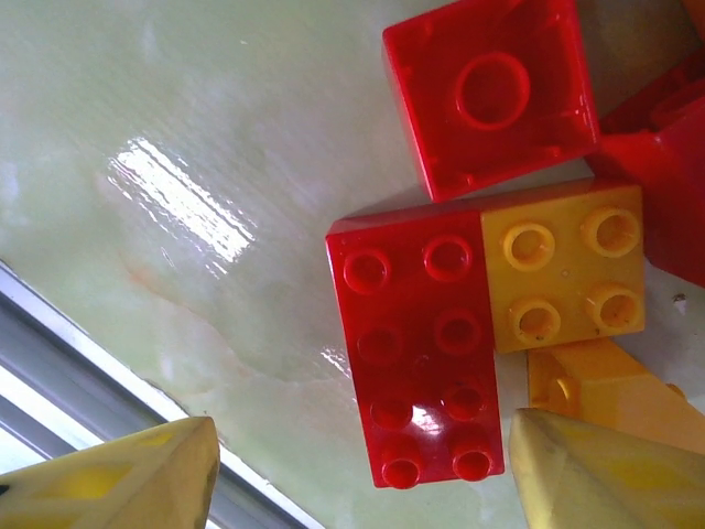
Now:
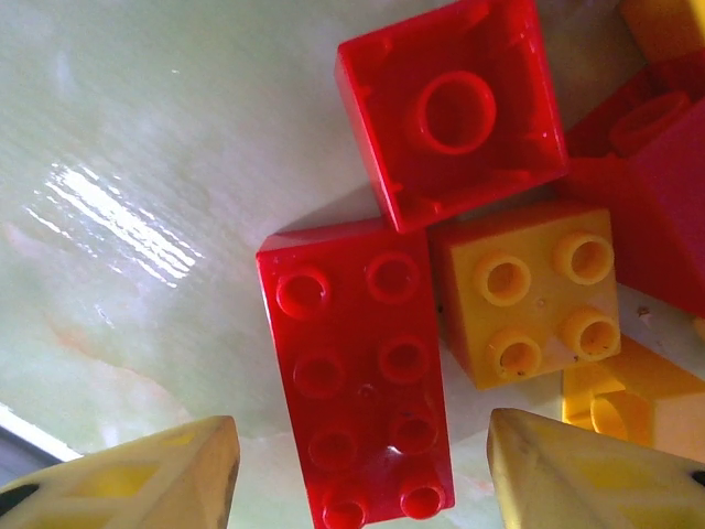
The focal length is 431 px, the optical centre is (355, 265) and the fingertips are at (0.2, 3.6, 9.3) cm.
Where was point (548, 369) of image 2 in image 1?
[566, 338]
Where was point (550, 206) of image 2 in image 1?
[583, 183]
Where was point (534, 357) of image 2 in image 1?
[553, 324]
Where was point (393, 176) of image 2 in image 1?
[430, 150]
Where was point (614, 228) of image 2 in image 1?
[644, 205]
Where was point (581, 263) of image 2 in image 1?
[607, 237]
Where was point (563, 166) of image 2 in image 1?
[594, 142]
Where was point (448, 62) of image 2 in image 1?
[486, 44]
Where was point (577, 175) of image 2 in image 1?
[612, 153]
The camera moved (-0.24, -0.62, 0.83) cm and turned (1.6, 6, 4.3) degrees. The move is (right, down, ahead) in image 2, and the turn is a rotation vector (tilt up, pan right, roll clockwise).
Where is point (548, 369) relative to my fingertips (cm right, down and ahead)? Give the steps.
Same point in image 1: (566, 338)
Lens distortion: small
With the camera's turn undone = (566, 338) rotated by (-1.6, -6, -4.3) degrees = (518, 333)
Disparity in y = 333 - 369 = -36 px
Pixels from centre = 333 - 265 = 68 px
Depth = (focal length × move down - pixels from centre × move ahead) / disparity = (431 × (-0.62) - 68 × 0.83) / (-36) = (-267.22 - 56.44) / (-36) = -323.66 / (-36) = 9.0 cm
Right of the camera = (x - centre x) × depth / focal length = (548 - 355) × 9.0 / 431 = 4.0 cm
Down from the camera = (y - centre y) × depth / focal length = (369 - 265) × 9.0 / 431 = 2.2 cm
Offset = (right, down, depth) - fingertips = (4.0, 2.2, 9.0) - (0.2, 3.6, 9.3) = (3.8, -1.4, -0.3) cm
Would closing now pinch that exact spot? maybe
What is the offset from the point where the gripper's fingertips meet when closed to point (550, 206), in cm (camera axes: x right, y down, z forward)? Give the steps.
Same point in image 1: (583, 183)
Lens distortion: small
With the camera's turn undone = (583, 183) rotated by (-1.6, -6, -4.3) degrees = (521, 185)
Disparity in x = 521 - 550 = -29 px
Pixels from centre = 521 - 355 = 166 px
Depth = (focal length × move right - pixels from centre × move ahead) / disparity = (431 × (-0.24) - 166 × 0.83) / (-29) = (-103.44 - 137.78) / (-29) = -241.22 / (-29) = 8.3 cm
Right of the camera = (x - centre x) × depth / focal length = (550 - 355) × 8.3 / 431 = 3.8 cm
Down from the camera = (y - centre y) × depth / focal length = (206 - 265) × 8.3 / 431 = -1.1 cm
Offset = (right, down, depth) - fingertips = (3.8, -1.1, 8.3) - (0.2, 3.6, 9.3) = (3.6, -4.7, -1.0) cm
Would closing now pinch that exact spot? no
